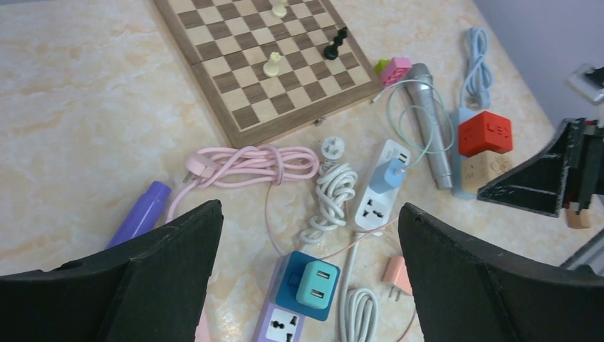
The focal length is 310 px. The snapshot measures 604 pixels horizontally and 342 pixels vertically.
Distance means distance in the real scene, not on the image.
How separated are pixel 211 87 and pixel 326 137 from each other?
0.190m

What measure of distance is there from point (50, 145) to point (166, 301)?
0.398m

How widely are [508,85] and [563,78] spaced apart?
0.405ft

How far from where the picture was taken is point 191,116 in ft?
1.449

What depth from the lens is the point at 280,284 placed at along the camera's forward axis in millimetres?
323

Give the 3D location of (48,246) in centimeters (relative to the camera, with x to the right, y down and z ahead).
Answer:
(-29.2, 8.5, 34.3)

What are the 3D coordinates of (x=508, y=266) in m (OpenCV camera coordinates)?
(0.050, 0.023, 0.075)

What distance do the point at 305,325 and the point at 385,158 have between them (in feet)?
0.879

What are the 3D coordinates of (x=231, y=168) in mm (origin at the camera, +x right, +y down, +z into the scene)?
(-100, -3, 410)

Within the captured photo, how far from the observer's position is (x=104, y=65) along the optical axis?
1.396 ft

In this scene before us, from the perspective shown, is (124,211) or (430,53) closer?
(124,211)

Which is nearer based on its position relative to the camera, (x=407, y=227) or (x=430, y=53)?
(x=407, y=227)

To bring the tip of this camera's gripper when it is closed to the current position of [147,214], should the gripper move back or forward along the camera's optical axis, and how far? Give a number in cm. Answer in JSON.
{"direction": "forward", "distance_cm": 20.7}

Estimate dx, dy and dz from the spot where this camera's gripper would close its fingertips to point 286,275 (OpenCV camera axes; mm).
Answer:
(-22, 92, 178)

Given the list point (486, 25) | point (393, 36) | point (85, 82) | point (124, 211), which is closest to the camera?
point (124, 211)

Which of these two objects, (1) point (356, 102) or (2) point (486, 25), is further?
(2) point (486, 25)

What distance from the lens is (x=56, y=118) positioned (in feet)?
1.267

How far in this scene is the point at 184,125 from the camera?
1.423 ft

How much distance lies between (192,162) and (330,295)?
0.219 metres

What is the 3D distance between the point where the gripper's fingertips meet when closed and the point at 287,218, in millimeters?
294

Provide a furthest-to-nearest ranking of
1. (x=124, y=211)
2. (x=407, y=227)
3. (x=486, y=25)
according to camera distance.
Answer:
1. (x=486, y=25)
2. (x=124, y=211)
3. (x=407, y=227)

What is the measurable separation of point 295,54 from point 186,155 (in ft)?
0.776

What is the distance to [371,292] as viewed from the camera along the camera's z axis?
0.419m

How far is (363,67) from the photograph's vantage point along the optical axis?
21.20 inches

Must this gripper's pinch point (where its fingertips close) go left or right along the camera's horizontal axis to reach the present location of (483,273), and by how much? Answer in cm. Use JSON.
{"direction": "right", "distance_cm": 4.4}

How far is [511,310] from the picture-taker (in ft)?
0.212

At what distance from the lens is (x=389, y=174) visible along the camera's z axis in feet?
1.398
